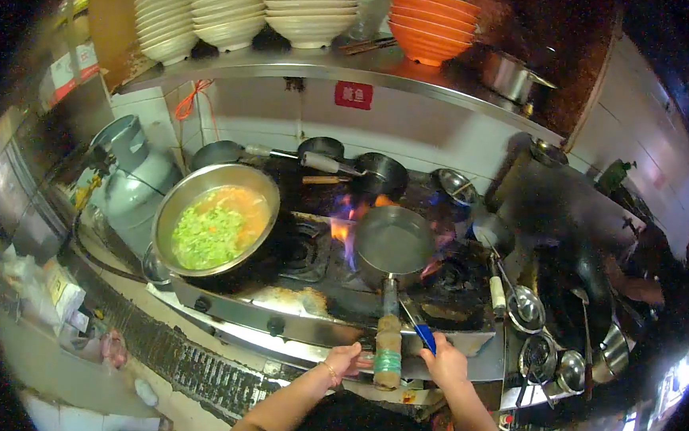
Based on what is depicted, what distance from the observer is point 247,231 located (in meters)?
0.563

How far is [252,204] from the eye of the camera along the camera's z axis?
0.633 metres

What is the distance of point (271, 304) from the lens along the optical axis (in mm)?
529

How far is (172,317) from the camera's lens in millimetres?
1383

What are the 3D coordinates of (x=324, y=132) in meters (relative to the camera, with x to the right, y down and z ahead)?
(-0.084, -0.348, 0.984)

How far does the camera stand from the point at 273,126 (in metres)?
0.985

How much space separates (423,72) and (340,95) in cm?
49.3

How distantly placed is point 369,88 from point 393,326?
803mm

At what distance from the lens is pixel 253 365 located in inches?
43.65

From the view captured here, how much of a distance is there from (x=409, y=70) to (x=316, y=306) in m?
0.556

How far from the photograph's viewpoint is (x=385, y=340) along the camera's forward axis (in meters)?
0.372

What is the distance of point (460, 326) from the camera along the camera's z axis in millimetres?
507

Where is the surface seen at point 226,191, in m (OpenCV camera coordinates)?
(-0.347, -0.072, 0.661)

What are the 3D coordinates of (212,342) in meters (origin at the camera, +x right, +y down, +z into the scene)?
(-0.800, 0.753, 1.168)

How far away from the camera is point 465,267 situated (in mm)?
635
